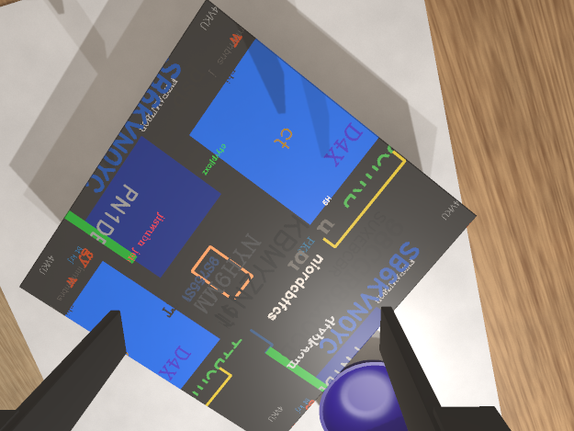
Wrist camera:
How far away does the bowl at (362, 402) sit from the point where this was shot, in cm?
Roughly 33.6 centimeters.
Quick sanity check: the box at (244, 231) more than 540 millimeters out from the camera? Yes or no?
no
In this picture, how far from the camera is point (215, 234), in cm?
Somewhere near 22.5 centimeters.
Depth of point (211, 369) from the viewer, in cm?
24.4 centimeters.
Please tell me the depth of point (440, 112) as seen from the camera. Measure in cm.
It's about 28.8 centimeters away.
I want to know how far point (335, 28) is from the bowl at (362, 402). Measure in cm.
About 31.0 centimeters.
